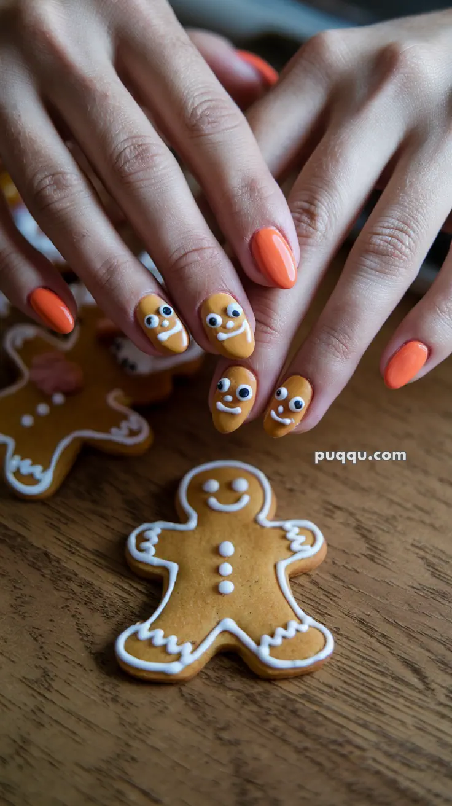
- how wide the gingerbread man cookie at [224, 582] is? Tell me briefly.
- Probably around 5.8 cm.
